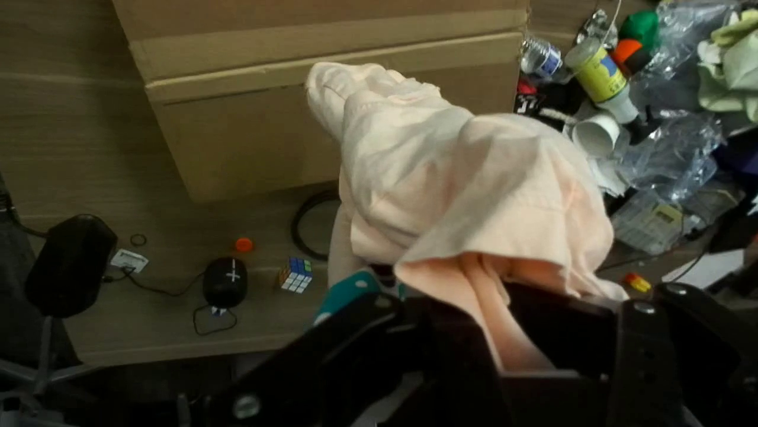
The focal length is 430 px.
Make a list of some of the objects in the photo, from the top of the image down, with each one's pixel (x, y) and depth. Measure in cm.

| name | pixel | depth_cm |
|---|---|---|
| clear plastic bottle | [540, 59] | 82.4 |
| cardboard box | [224, 80] | 50.2 |
| clear plastic packaging | [671, 80] | 86.7 |
| yellow labeled bottle | [603, 82] | 84.9 |
| white paper cup | [598, 135] | 91.4 |
| clear plastic packaging | [675, 161] | 94.8 |
| clear plastic packaging | [720, 194] | 107.1 |
| clear plastic packaging | [646, 223] | 110.9 |
| orange bottle cap | [243, 245] | 99.7 |
| rubik's cube | [295, 277] | 103.5 |
| black speaker | [64, 280] | 77.2 |
| black computer mouse | [225, 283] | 94.6 |

